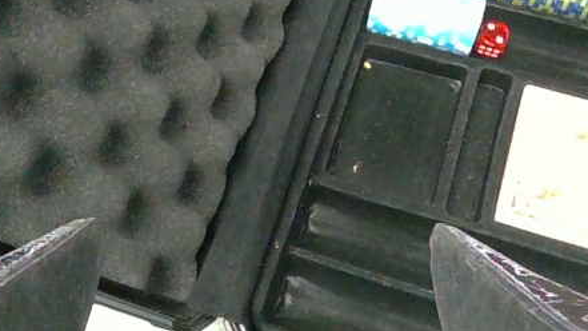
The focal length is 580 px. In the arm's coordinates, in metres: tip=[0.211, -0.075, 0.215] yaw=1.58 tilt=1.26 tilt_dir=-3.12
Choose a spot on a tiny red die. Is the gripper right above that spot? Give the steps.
Tiny red die: pixel (491, 43)
Where the gripper would land: (286, 320)
Gap right in the image ≈ 0.131 m
Gap up in the image ≈ 0.173 m
Image right, in the arm's axes = (cos(yaw), sin(yaw)) = (cos(1.58), sin(1.58)) = (-0.009, 1.000)
Image up, in the arm's axes = (-sin(yaw), cos(yaw)) = (-1.000, -0.009)
Move = gap right × image right + gap up × image up = 0.131 × (-0.009, 1.000) + 0.173 × (-1.000, -0.009) = (-0.174, 0.129) m
Target = tip + move = (0.211, -0.075) + (-0.174, 0.129) = (0.037, 0.054) m
Length of the move = √((-0.174)² + 0.129²) = 0.217 m
Lined up (within 0.02 m)? 0.217 ≥ 0.02, so no
